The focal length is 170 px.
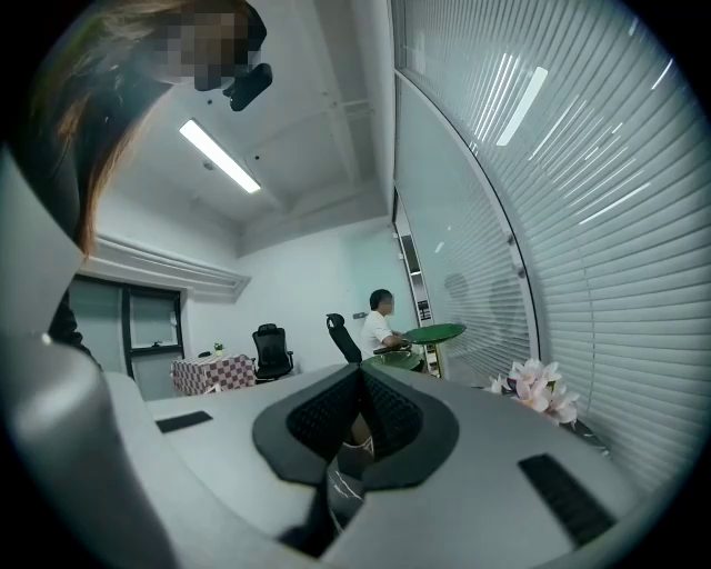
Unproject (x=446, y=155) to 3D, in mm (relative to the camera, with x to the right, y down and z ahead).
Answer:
(382, -567, 596)

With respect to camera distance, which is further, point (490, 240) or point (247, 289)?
point (247, 289)

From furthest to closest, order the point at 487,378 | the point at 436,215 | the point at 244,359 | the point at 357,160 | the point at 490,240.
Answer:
the point at 357,160 → the point at 244,359 → the point at 436,215 → the point at 487,378 → the point at 490,240

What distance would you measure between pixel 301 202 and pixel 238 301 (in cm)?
231.4

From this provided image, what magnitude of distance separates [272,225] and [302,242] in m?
0.87

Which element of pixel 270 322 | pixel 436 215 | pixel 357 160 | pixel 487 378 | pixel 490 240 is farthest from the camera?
pixel 270 322

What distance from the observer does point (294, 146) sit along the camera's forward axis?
197.9 centimetres

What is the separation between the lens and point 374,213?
2.67 metres

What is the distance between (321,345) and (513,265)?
2.60m

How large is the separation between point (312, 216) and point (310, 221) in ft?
0.38

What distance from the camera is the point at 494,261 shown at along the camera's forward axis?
1.640 feet

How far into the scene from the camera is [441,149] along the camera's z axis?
608 millimetres

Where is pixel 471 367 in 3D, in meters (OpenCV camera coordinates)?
(0.617, 0.471, 0.775)

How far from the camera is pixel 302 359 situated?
255.3 cm

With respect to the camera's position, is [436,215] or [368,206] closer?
[436,215]

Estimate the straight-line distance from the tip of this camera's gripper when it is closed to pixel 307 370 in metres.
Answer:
2.92

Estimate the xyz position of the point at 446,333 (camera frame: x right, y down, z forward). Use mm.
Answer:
(211, 127, 378)

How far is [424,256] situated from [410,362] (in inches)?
40.21

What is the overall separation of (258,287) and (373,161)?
3.10 meters

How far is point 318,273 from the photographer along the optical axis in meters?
2.68

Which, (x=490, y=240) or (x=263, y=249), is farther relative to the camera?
(x=263, y=249)

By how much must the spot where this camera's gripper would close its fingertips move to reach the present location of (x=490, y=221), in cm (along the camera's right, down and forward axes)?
(45.1, -26.0, 36.5)

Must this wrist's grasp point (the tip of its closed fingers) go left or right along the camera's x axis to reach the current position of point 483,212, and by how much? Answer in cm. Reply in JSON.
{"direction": "right", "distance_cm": 44.6}

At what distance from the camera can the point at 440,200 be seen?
799 millimetres

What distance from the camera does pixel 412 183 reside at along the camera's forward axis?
3.747ft

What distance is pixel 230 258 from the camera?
289.6cm

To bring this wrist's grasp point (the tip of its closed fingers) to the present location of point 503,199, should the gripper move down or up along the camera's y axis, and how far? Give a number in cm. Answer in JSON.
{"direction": "up", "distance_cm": 29.9}
